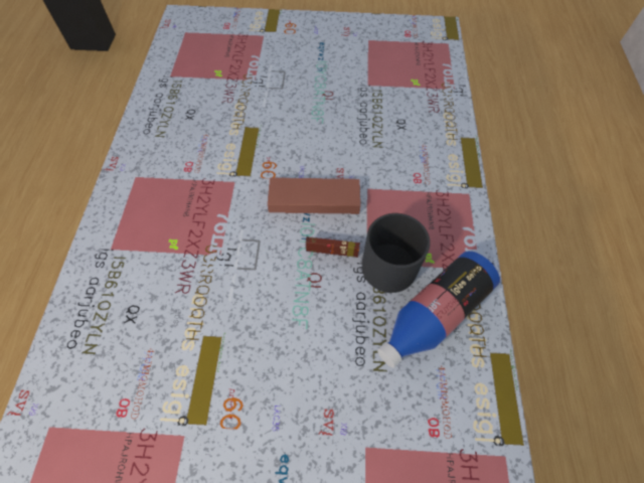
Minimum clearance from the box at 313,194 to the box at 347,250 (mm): 60 mm
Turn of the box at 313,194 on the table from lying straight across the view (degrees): 1°
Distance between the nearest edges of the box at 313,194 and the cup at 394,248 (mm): 62 mm
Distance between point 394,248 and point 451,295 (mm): 135 mm
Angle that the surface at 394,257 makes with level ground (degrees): 0°
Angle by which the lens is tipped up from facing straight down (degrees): 30°
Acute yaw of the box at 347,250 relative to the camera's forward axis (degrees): 83°
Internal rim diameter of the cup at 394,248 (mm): 79 mm
